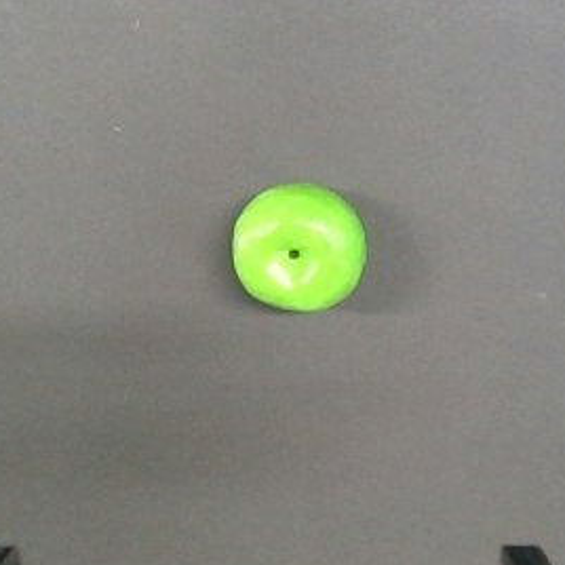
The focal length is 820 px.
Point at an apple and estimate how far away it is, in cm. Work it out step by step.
Position in the image: (300, 243)
Opposite edges: (232, 247), (365, 247)
Size in pixels = 365 − 232 = 133 px
True size ≈ 7.7 cm
Depth = focal length × true size / size in pixels = 820 × 7.7 / 133 = 47.5 cm
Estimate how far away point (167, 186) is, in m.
0.52
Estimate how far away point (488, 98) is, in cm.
50.0
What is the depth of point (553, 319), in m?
0.53
